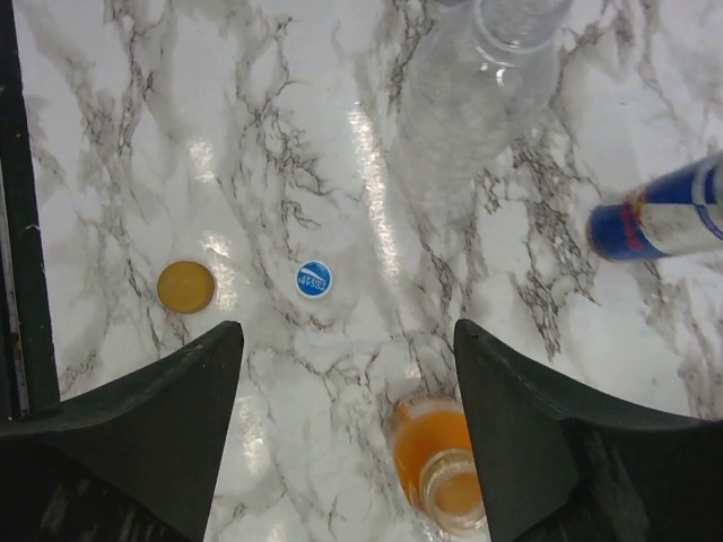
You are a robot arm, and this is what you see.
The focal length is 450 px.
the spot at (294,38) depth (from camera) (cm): 35.4
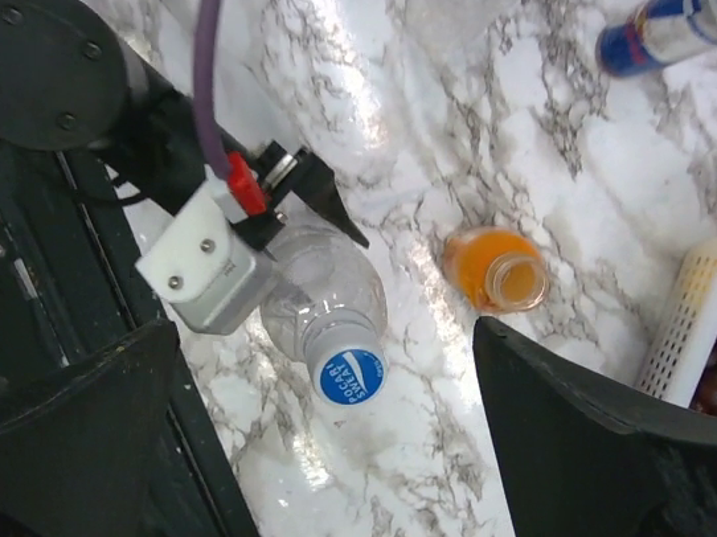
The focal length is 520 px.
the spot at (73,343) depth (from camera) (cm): 45.6
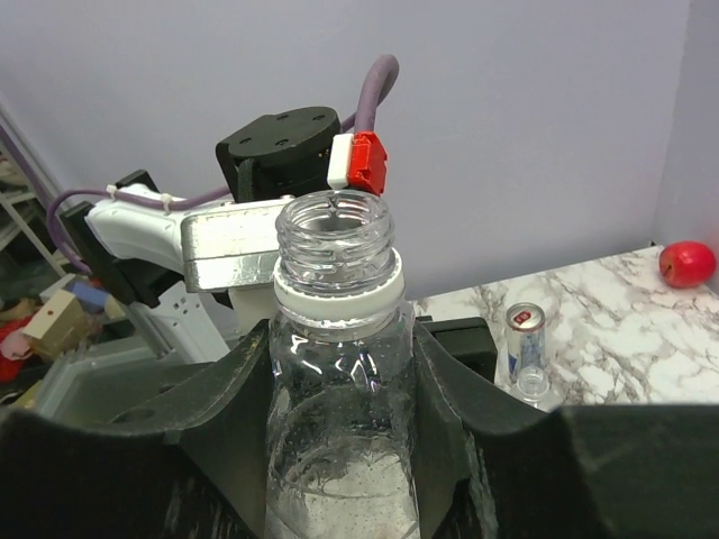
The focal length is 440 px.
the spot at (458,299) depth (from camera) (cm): 86.9
